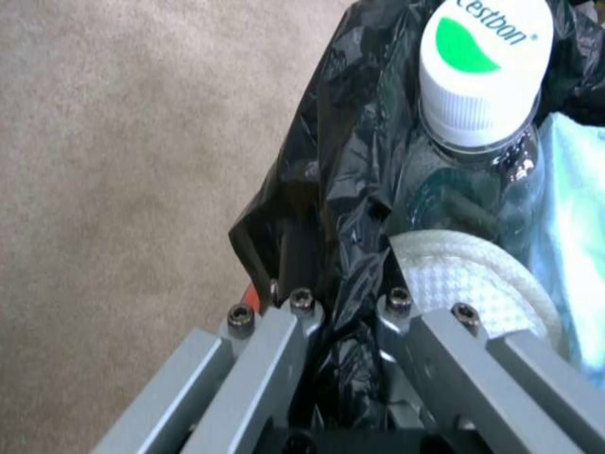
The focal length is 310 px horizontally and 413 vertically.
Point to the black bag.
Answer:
(353, 157)

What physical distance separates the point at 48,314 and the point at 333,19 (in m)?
0.935

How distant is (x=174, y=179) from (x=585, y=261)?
549mm

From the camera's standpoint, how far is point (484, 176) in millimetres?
101

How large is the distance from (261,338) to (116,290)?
450mm

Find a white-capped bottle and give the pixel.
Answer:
[485,69]

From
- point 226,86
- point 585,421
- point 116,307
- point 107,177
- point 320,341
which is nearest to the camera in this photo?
point 585,421

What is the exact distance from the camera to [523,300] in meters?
0.098

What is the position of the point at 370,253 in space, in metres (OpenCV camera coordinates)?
(0.021, 0.007, 0.095)

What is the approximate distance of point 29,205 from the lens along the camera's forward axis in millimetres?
426

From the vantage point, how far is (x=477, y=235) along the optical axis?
0.112 metres

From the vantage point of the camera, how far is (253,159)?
0.641 m

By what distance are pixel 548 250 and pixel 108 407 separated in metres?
0.469

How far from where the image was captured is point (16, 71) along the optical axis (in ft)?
1.576

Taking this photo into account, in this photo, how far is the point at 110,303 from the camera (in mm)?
431

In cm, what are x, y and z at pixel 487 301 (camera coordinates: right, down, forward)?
(6.0, 1.8, 9.9)

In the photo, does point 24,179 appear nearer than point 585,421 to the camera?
No

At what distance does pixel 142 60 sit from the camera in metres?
0.598

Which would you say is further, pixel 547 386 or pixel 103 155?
pixel 103 155
